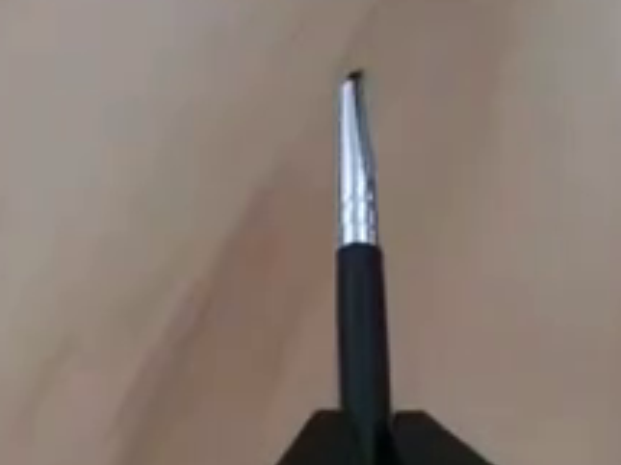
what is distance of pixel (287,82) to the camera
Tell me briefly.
Depth: 225mm.
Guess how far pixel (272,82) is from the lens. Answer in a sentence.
The camera is 225mm from pixel (272,82).
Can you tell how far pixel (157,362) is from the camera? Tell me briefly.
Estimated at 169mm.
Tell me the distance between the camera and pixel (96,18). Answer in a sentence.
It's 242mm away.
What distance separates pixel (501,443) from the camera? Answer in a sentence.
Its depth is about 160mm.
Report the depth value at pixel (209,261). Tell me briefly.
About 186mm.
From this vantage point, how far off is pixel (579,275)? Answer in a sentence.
It's about 186mm away.
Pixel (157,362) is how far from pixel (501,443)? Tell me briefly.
Close to 63mm.
